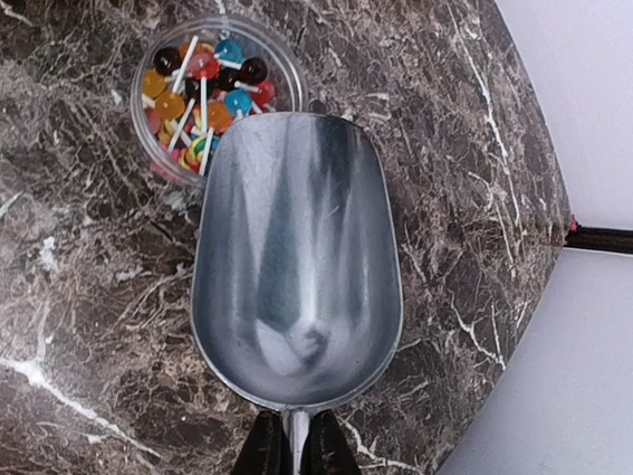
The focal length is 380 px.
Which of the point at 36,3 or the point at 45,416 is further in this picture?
the point at 45,416

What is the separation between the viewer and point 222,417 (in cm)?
23.4

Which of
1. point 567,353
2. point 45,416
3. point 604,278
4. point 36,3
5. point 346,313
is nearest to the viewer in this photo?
point 346,313

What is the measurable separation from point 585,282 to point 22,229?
72.1cm

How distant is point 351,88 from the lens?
27.2 cm

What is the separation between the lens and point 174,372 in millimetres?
214

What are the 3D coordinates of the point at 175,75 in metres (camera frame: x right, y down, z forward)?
(-0.064, -0.075, 0.157)

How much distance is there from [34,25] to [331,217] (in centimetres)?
19.8

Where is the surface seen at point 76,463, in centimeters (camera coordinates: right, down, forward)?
(-14.8, 14.3, 17.8)

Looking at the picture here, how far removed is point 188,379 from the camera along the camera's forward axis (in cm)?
21.9

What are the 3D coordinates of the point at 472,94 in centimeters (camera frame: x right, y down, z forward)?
(16.6, -14.8, 36.1)

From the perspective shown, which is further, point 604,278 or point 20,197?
point 604,278

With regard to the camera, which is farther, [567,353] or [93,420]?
[567,353]

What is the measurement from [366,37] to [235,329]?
0.263m

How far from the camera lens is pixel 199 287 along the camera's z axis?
10.1 cm

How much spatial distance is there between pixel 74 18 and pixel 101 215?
0.117 m

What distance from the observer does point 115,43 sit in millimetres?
178

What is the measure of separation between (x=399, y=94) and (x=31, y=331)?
31.4cm

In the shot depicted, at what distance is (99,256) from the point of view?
18.6 cm

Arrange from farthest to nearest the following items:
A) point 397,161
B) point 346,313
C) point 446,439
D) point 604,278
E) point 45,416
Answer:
point 604,278 → point 446,439 → point 397,161 → point 45,416 → point 346,313

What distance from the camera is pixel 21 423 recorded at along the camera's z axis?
6.28 inches

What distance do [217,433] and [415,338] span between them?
19.2 centimetres

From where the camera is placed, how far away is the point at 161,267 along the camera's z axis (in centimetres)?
20.7
